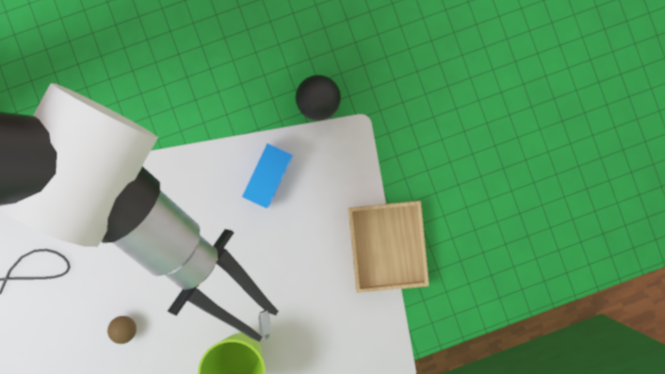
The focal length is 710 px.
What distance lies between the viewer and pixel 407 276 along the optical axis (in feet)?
3.352

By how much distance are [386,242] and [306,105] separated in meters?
0.229

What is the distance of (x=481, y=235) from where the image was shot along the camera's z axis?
40.40 inches

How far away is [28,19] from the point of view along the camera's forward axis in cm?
101.6

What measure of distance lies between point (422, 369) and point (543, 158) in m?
1.050

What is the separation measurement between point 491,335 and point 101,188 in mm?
1491

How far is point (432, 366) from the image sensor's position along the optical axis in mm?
1926

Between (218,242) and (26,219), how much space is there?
0.220m

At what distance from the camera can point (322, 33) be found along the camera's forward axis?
3.347 ft

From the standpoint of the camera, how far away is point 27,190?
24.27 inches

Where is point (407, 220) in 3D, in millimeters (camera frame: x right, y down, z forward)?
(108, 49, 1021)

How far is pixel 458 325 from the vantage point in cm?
102.7

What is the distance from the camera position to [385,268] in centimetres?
102.1

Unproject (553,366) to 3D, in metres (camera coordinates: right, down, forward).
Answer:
(0.525, 0.427, 1.679)

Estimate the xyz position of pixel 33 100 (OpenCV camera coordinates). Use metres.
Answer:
(-0.427, -0.124, 1.017)

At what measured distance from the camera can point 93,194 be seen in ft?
2.100
